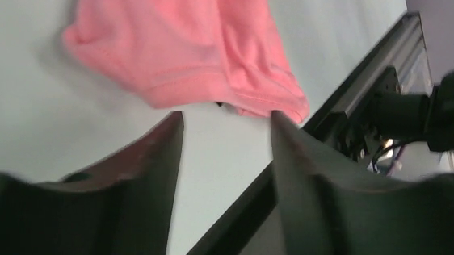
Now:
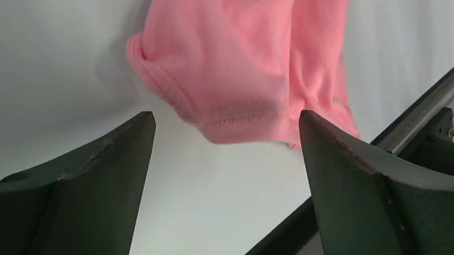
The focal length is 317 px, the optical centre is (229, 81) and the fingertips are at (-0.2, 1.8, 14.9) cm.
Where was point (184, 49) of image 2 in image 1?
[114, 29]
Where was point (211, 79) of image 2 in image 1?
[143, 51]
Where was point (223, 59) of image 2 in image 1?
[151, 33]
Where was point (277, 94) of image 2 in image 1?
[211, 60]
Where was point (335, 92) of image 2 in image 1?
[272, 59]
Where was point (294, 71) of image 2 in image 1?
[229, 44]
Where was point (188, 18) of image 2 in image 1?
[114, 3]
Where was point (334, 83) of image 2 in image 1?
[268, 50]
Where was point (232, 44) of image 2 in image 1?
[158, 20]
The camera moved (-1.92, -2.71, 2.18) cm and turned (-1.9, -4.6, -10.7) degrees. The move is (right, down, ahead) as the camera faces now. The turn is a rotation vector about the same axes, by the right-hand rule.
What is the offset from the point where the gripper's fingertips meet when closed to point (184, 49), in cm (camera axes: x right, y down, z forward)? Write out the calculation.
In image 1: (114, 29)
Lens distortion: small
With the camera's turn undone = (114, 29) rotated by (1.9, 4.6, 10.7) degrees = (154, 2)
Parallax in y = 2 - 49 = -47 px
Pixels from centre = 2 - 81 = -79 px
Depth = (focal length * move down - pixels from centre * move ahead) / parallax = (317 * (-2.71) - (-79) * 2.18) / (-47) = (-859.07 - (-172.22)) / (-47) = -686.85 / (-47) = 14.6 cm
Right of the camera = (x - centre x) * depth / focal length = (184 - 229) * 14.6 / 317 = -2.1 cm
Down from the camera = (y - centre y) * depth / focal length = (49 - 81) * 14.6 / 317 = -1.5 cm
From the fingertips = (right, down, depth) - fingertips = (-2.1, -1.5, 14.6) - (-0.2, 1.8, 14.9) = (-1.9, -3.3, -0.3) cm
Would the fingertips close on that exact spot? no
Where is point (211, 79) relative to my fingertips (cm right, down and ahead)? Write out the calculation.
In image 1: (143, 51)
Lens distortion: small
With the camera's turn undone = (143, 51) rotated by (1.9, 4.6, 10.7) degrees = (177, 28)
Parallax in y = 28 - 79 = -51 px
Pixels from centre = 28 - 81 = -53 px
Depth = (focal length * move down - pixels from centre * move ahead) / parallax = (317 * (-2.71) - (-53) * 2.18) / (-51) = (-859.07 - (-115.54)) / (-51) = -743.53 / (-51) = 14.6 cm
Right of the camera = (x - centre x) * depth / focal length = (211 - 229) * 14.6 / 317 = -0.8 cm
Down from the camera = (y - centre y) * depth / focal length = (79 - 81) * 14.6 / 317 = -0.1 cm
From the fingertips = (right, down, depth) - fingertips = (-0.8, -0.1, 14.6) - (-0.2, 1.8, 14.9) = (-0.6, -1.9, -0.3) cm
Would the fingertips close on that exact spot? maybe
